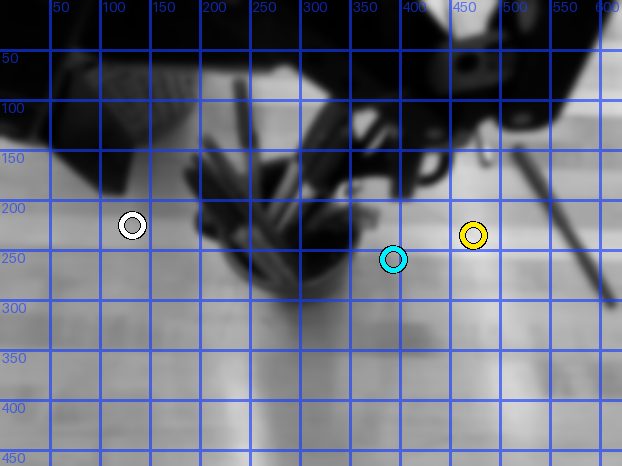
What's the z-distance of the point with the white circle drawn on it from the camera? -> 391 millimetres.
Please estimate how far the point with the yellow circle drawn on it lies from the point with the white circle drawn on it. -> 274 millimetres.
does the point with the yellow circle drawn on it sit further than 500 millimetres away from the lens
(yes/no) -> No.
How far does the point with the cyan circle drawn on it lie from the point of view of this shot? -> 374 millimetres.
